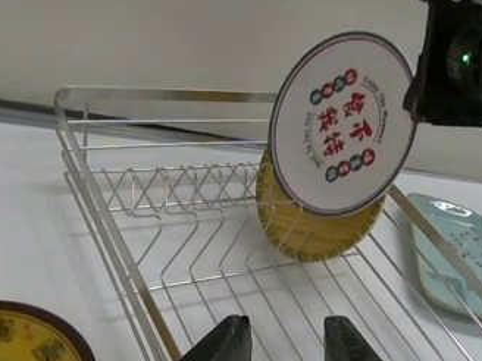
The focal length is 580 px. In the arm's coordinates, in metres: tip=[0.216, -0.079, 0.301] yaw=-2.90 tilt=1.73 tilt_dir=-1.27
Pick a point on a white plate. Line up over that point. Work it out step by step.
White plate: pixel (340, 124)
Spot straight below the gripper: below the picture
Offset right in the picture ≈ 0.086 m
Offset up in the picture ≈ 0.403 m
Picture right, in the arm's axes = (cos(yaw), sin(yaw)) = (cos(-2.90), sin(-2.90)) = (-0.971, -0.239)
Picture up, in the arm's axes = (-sin(yaw), cos(yaw)) = (0.239, -0.971)
Move = offset right × picture right + offset up × picture up = 0.086 × (-0.971, -0.239) + 0.403 × (0.239, -0.971) = (0.013, -0.412) m
New position = tip + move = (0.216, -0.079) + (0.013, -0.412) = (0.229, -0.491) m
Distance to move = √(0.013² + (-0.412)²) = 0.412 m
Lined up before moving (within 0.02 m)? 0.412 ≥ 0.02, so no
